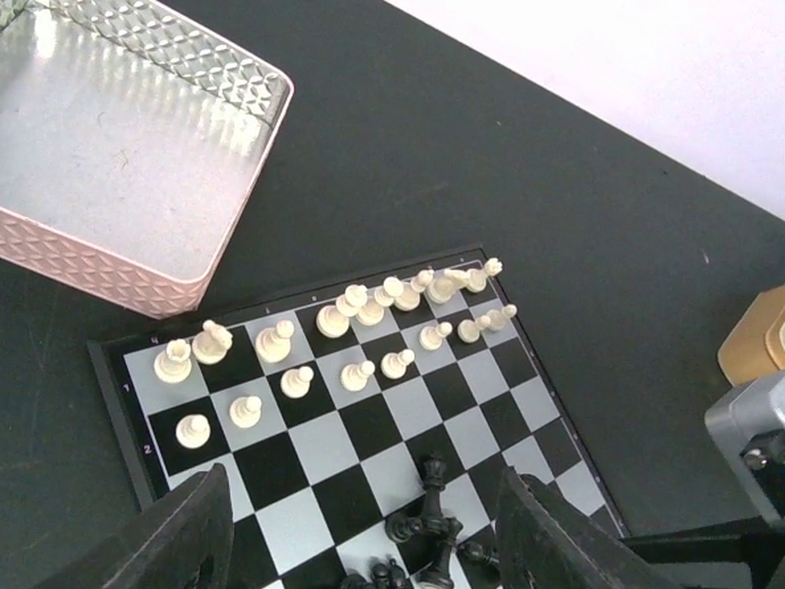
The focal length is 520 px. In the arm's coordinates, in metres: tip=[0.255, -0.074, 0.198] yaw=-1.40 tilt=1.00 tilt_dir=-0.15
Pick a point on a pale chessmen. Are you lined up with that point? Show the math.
Pale chessmen: at (171, 364)
Where the gripper would land if it went straight down: (194, 551)
Error right in the image ~ -0.029 m
Error up in the image ~ 0.081 m
Image right, in the arm's axes = (cos(yaw), sin(yaw)) = (cos(-1.40), sin(-1.40)) = (0.170, -0.985)
Image up, in the arm's axes = (-sin(yaw), cos(yaw)) = (0.985, 0.170)
Move = error right * image right + error up * image up = -0.029 * (0.170, -0.985) + 0.081 * (0.985, 0.170) = (0.075, 0.042) m
Target = tip + move = (0.255, -0.074) + (0.075, 0.042) = (0.330, -0.032) m
Distance to move = sqrt(0.075**2 + 0.042**2) = 0.086 m
Lined up (within 0.02 m)? 0.086 >= 0.02, so no
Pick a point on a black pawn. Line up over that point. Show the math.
Black pawn: at (436, 581)
Where the gripper would land if it went straight down: (194, 551)
Error right in the image ~ 0.115 m
Error up in the image ~ -0.012 m
Image right, in the arm's axes = (cos(yaw), sin(yaw)) = (cos(-1.40), sin(-1.40)) = (0.170, -0.985)
Image up, in the arm's axes = (-sin(yaw), cos(yaw)) = (0.985, 0.170)
Move = error right * image right + error up * image up = 0.115 * (0.170, -0.985) + (-0.012) * (0.985, 0.170) = (0.008, -0.115) m
Target = tip + move = (0.255, -0.074) + (0.008, -0.115) = (0.263, -0.189) m
Distance to move = sqrt(0.008**2 + (-0.115)**2) = 0.115 m
Lined up before moving (within 0.02 m)? 0.115 >= 0.02, so no
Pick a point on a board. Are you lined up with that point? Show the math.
Board: at (327, 463)
Where the gripper would land if it went straight down: (194, 551)
Error right in the image ~ 0.060 m
Error up in the image ~ 0.046 m
Image right, in the arm's axes = (cos(yaw), sin(yaw)) = (cos(-1.40), sin(-1.40)) = (0.170, -0.985)
Image up, in the arm's axes = (-sin(yaw), cos(yaw)) = (0.985, 0.170)
Move = error right * image right + error up * image up = 0.060 * (0.170, -0.985) + 0.046 * (0.985, 0.170) = (0.056, -0.051) m
Target = tip + move = (0.255, -0.074) + (0.056, -0.051) = (0.311, -0.125) m
Distance to move = sqrt(0.056**2 + (-0.051)**2) = 0.076 m
Lined up (within 0.02 m)? 0.076 >= 0.02, so no
